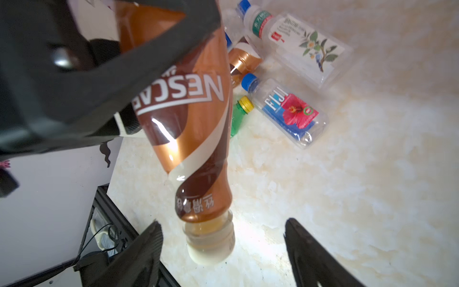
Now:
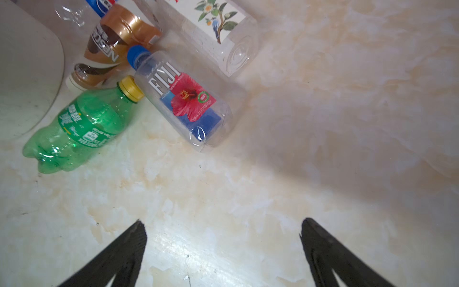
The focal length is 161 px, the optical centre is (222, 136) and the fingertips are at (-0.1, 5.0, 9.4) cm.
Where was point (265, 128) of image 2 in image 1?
[356, 130]
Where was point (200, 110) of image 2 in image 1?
[306, 120]
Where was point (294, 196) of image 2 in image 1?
[387, 186]
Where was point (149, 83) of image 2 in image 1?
[264, 102]
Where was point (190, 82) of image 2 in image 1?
[296, 100]
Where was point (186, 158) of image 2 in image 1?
[285, 152]
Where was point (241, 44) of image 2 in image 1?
[339, 69]
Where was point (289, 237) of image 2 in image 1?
[381, 217]
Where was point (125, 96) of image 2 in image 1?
[242, 110]
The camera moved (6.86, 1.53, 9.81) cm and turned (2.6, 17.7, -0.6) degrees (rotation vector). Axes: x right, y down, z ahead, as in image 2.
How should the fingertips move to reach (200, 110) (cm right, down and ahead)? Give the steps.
Match in image 1: (306, 120)
Lens distortion: small
Corrected for the turn = (306, 120) rotated by (-2.6, -17.7, 0.6) degrees = (250, 129)
Parallax in x = 250 - 200 = 50 px
Pixels from centre = 250 - 222 = 28 px
Depth = (focal length · move right - pixels from centre · move ahead) / parallax = (161 · 6.86 - 28 · 9.81) / 50 = (1104.46 - 274.68) / 50 = 829.78 / 50 = 16.6 cm
Right of the camera ≈ -2.3 cm
Down from the camera ≈ -2.4 cm
Offset = (right, down, depth) - fingertips = (-2.3, -2.4, 16.6) - (-0.1, 5.0, 9.4) = (-2.2, -7.4, 7.2) cm
Between the fingers? no
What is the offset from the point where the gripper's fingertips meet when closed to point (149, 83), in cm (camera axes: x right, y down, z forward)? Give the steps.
Match in image 1: (264, 102)
Lens distortion: small
Corrected for the turn = (264, 102) rotated by (-2.6, -17.7, 0.6) degrees = (213, 111)
Parallax in x = 213 - 149 = 64 px
Pixels from centre = 213 - 222 = -9 px
Depth = (focal length · move right - pixels from centre · move ahead) / parallax = (161 · 6.86 - (-9) · 9.81) / 64 = (1104.46 - (-88.29)) / 64 = 1192.75 / 64 = 18.6 cm
Right of the camera ≈ -8.5 cm
Down from the camera ≈ -5.7 cm
Offset = (right, down, depth) - fingertips = (-8.5, -5.7, 18.6) - (-0.1, 5.0, 9.4) = (-8.4, -10.7, 9.2) cm
Between the fingers? no
